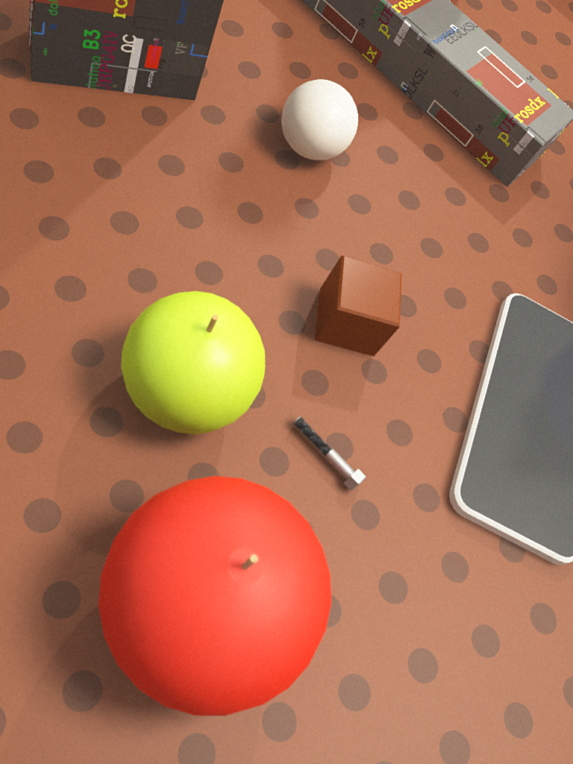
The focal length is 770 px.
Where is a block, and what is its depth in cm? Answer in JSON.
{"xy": [359, 307], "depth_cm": 36.5}
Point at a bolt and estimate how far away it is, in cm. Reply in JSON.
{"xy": [331, 456], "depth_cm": 35.4}
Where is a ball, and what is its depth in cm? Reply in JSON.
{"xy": [319, 119], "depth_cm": 41.0}
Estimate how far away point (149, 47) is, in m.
0.398
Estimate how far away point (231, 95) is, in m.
0.448
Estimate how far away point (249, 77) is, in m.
0.460
